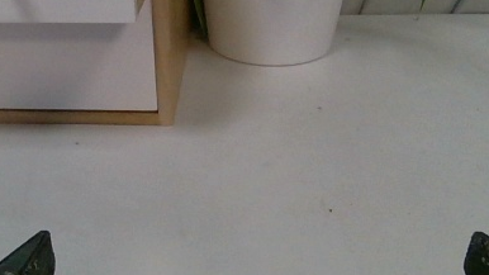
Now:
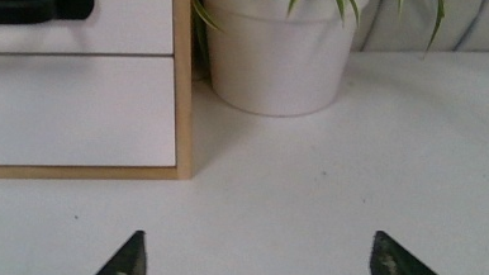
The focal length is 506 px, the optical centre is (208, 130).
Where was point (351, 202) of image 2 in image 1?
[345, 130]
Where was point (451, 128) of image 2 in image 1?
[446, 73]
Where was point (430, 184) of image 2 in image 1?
[424, 116]
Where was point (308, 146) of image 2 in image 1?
[304, 88]
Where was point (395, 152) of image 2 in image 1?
[390, 92]
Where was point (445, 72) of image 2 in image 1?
[442, 29]
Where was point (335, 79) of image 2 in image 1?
[330, 27]
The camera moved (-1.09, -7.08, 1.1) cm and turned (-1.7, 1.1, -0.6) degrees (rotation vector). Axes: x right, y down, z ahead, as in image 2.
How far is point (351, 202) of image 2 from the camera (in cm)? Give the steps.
Match in image 1: (345, 130)
Lens distortion: small
With the camera's turn undone = (345, 130) rotated by (1.7, -1.1, 0.6) degrees = (335, 116)
Disparity in y = 116 − 202 = -86 px
Pixels from centre = 116 − 130 = -14 px
Depth = (focal length × move down − pixels from centre × move ahead) / disparity = (506 × (-7.08) − (-14) × 1.1) / (-86) = (-3582.48 − (-15.4)) / (-86) = -3567.08 / (-86) = 41.5 cm
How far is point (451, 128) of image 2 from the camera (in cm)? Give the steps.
Match in image 1: (446, 73)
Lens distortion: small
With the camera's turn undone = (446, 73) rotated by (1.7, -1.1, 0.6) degrees = (436, 61)
Disparity in y = 61 − 128 = -67 px
Pixels from centre = 61 − 130 = -69 px
Depth = (focal length × move down − pixels from centre × move ahead) / disparity = (506 × (-7.08) − (-69) × 1.1) / (-67) = (-3582.48 − (-75.9)) / (-67) = -3506.58 / (-67) = 52.3 cm
